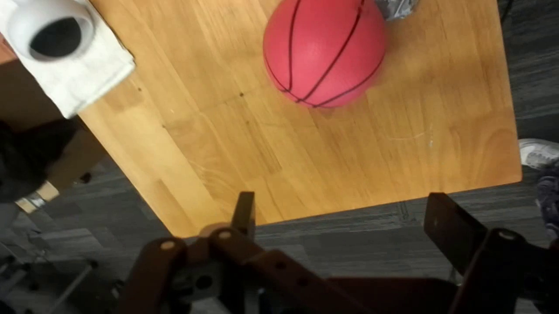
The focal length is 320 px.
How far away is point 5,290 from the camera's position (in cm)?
267.6

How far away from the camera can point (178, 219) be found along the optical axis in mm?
639

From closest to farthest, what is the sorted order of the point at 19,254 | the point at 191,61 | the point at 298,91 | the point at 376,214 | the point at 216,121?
1. the point at 298,91
2. the point at 191,61
3. the point at 216,121
4. the point at 376,214
5. the point at 19,254

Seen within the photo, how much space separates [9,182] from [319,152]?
0.80m

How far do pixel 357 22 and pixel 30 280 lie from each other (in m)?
3.59

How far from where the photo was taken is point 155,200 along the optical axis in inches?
24.56

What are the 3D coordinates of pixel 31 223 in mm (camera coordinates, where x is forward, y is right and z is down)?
(2488, -1934, 496)

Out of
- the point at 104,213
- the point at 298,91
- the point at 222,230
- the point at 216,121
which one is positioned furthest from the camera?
the point at 104,213

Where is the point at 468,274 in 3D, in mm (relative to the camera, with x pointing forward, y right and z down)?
(88, 52, 32)

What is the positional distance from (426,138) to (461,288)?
34.8 centimetres

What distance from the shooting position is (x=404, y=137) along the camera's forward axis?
40.4 centimetres

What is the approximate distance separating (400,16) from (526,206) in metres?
1.35

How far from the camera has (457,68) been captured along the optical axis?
0.34m

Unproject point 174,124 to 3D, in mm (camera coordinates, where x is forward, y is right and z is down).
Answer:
(502, -166, -54)

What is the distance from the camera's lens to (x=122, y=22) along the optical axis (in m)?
0.43

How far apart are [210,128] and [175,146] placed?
8.3 centimetres

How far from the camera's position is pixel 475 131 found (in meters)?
0.37

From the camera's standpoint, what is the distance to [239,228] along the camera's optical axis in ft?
0.41

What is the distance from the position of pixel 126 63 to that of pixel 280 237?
1.47 m

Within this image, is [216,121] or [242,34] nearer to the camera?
[242,34]

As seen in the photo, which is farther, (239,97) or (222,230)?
(239,97)

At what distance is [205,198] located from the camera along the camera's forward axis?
580 millimetres
